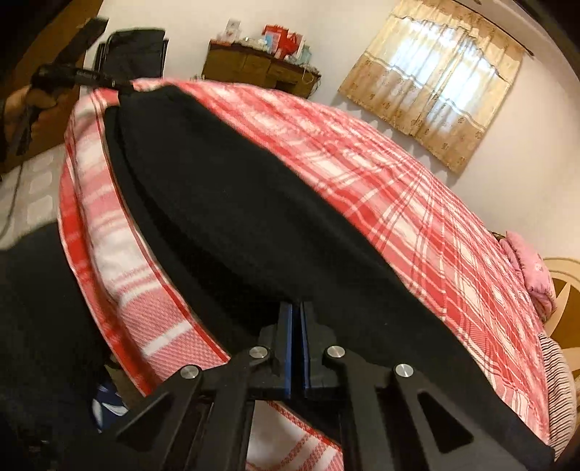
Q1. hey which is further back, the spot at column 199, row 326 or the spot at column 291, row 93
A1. spot at column 291, row 93

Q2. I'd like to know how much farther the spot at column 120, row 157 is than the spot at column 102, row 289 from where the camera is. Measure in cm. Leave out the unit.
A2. 5.1

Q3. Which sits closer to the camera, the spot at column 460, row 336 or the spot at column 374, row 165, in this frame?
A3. spot at column 460, row 336

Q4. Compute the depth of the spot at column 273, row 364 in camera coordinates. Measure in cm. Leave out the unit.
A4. 7.3

